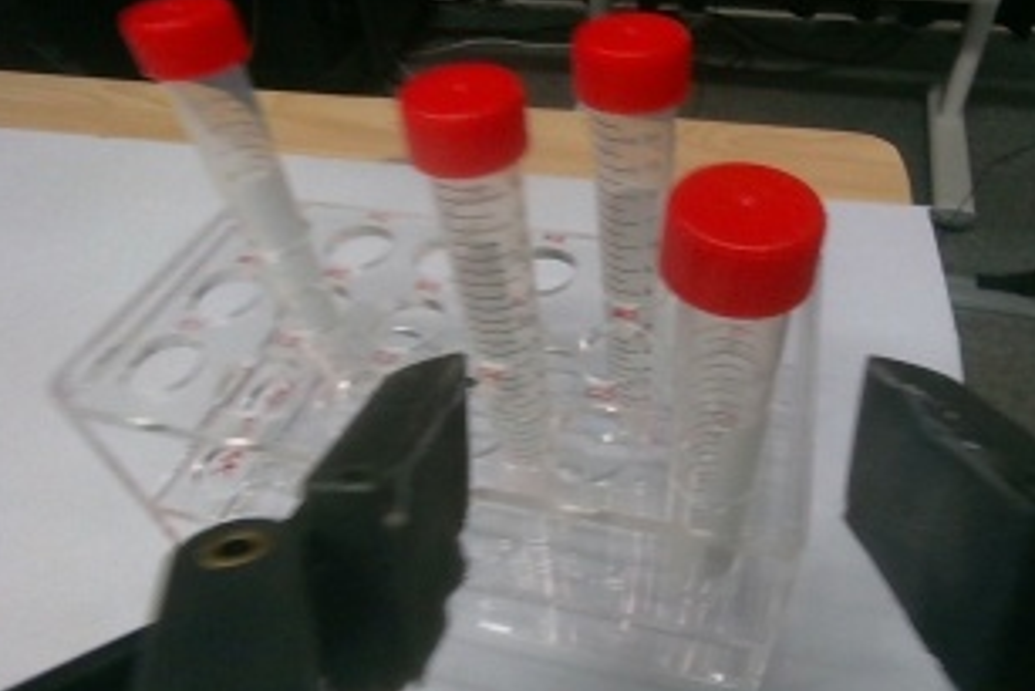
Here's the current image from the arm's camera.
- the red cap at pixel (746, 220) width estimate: 19 mm
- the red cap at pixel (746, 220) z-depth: 90 mm
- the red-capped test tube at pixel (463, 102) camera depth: 115 mm
